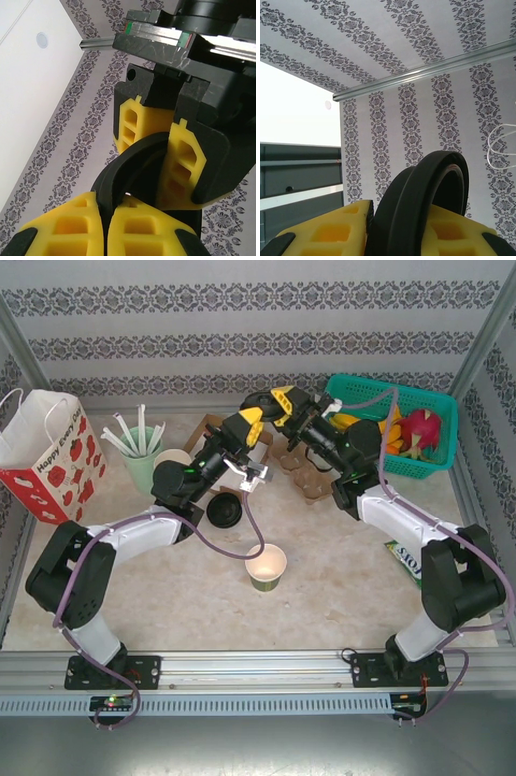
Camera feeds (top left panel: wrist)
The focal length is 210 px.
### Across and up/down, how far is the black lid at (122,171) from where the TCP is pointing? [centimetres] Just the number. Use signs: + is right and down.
+0.7, -1.6

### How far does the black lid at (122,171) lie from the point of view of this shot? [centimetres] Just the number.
9.1

